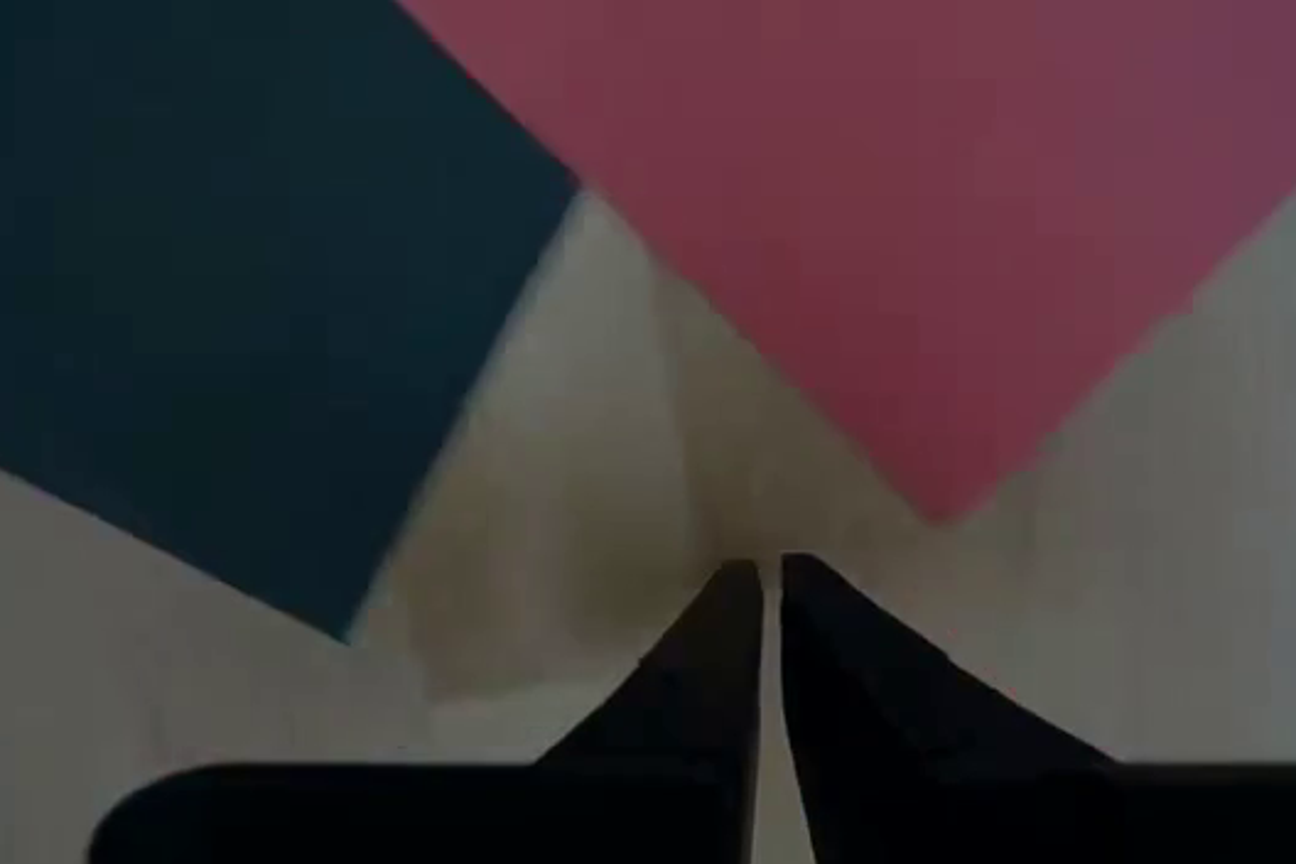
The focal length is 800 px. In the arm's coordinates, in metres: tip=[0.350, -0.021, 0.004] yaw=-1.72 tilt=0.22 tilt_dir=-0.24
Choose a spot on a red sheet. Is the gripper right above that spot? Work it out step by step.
Red sheet: pixel (946, 182)
Spot straight below the gripper: (757, 574)
Gap right in the picture ~ 0.024 m
Gap up in the picture ~ 0.053 m
Picture right, in the arm's axes = (cos(yaw), sin(yaw)) = (cos(-1.72), sin(-1.72)) = (-0.149, -0.989)
Picture up, in the arm's axes = (-sin(yaw), cos(yaw)) = (0.989, -0.149)
Move = gap right * picture right + gap up * picture up = 0.024 * (-0.149, -0.989) + 0.053 * (0.989, -0.149) = (0.049, -0.032) m
New position = tip + move = (0.350, -0.021) + (0.049, -0.032) = (0.399, -0.053) m
Length of the move = sqrt(0.049**2 + (-0.032)**2) = 0.059 m
Lined up (within 0.02 m)? 0.059 >= 0.02, so no
